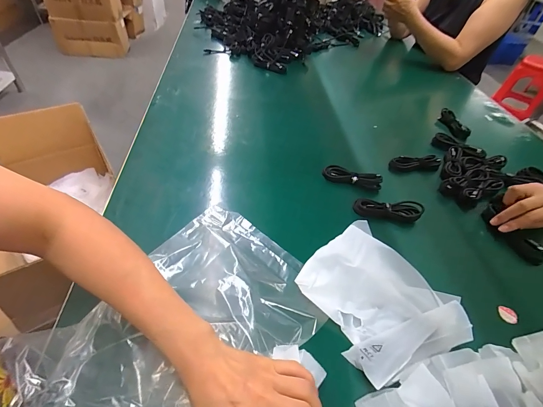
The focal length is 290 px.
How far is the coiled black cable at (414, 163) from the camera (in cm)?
62.5
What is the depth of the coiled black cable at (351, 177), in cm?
57.2
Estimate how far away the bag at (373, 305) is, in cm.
38.2
